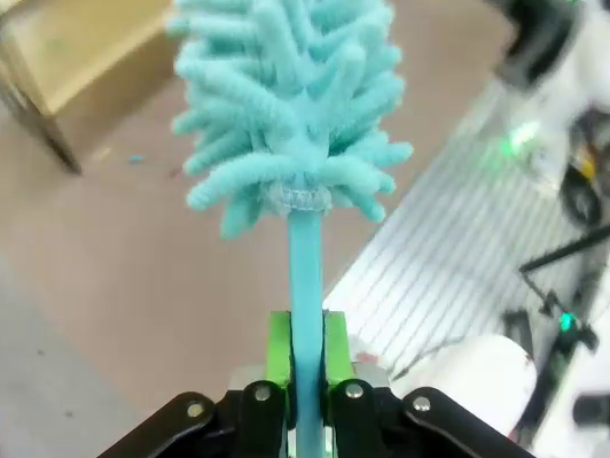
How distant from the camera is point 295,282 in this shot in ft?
0.402

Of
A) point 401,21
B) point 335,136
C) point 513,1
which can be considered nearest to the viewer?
point 335,136

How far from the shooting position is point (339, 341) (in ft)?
0.421

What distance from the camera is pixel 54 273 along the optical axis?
52.3 centimetres

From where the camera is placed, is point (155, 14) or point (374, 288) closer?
point (155, 14)

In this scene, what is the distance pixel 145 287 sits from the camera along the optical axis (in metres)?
0.550

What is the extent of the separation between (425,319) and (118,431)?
3.491 ft

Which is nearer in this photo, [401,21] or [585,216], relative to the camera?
[401,21]

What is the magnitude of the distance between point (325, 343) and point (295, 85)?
78 millimetres

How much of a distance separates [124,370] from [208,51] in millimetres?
515

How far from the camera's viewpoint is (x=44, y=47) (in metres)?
0.461

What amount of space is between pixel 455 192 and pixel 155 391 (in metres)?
0.721

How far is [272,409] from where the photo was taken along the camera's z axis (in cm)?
10.3

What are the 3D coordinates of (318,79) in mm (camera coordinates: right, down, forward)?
(3, -39, 103)

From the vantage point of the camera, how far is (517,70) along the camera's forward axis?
6.202 ft

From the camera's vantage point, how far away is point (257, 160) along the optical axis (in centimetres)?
10.4

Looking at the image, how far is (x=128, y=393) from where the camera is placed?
0.497 m

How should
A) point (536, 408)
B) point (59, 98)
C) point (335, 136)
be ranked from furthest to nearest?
point (536, 408) → point (59, 98) → point (335, 136)

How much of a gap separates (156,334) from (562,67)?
38.22 inches

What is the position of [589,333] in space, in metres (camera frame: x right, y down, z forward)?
(0.608, 0.221, 0.725)

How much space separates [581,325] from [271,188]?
2.958ft

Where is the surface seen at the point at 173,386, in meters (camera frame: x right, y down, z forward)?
(-0.177, 0.211, 0.515)

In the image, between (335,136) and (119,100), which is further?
(119,100)
